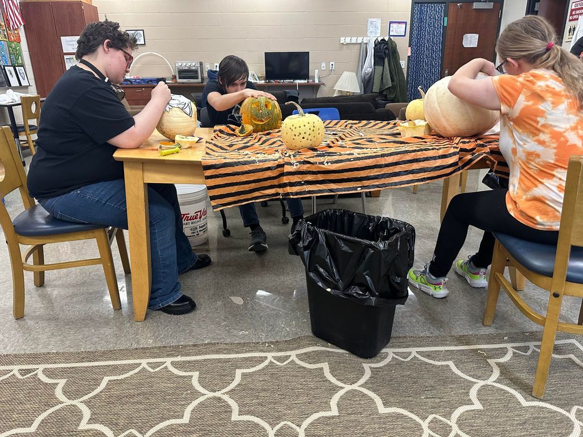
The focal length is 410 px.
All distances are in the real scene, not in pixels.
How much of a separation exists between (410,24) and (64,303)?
699 centimetres

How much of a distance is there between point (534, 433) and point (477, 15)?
7.62 m

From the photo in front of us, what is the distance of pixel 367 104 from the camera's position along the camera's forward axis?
3.20 meters

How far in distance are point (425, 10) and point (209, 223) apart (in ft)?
20.1

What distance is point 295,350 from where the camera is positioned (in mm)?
1555

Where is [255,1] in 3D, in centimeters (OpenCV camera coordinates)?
(-58, -350, 666)

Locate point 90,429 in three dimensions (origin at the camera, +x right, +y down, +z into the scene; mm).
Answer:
(-593, 623, 1215)

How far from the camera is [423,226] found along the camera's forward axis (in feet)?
9.32

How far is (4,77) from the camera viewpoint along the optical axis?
558 centimetres

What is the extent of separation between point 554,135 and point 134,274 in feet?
5.24

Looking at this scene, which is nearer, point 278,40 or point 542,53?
point 542,53

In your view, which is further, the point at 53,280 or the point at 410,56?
the point at 410,56

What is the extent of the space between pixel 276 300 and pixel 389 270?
712 mm

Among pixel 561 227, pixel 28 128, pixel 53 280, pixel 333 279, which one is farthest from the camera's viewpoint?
pixel 28 128

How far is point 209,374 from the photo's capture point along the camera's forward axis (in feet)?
4.70

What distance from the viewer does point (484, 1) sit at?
23.1 feet

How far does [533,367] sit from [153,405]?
4.24ft

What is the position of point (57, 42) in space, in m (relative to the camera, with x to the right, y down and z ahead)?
(-3.59, -2.70, 6.34)

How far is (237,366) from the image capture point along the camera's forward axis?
147 cm

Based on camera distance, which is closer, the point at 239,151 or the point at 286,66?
the point at 239,151

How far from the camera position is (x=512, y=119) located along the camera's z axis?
53.3 inches

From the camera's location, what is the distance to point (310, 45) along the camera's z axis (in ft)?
22.8

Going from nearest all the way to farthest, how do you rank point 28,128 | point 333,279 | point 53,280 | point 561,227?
point 561,227 < point 333,279 < point 53,280 < point 28,128
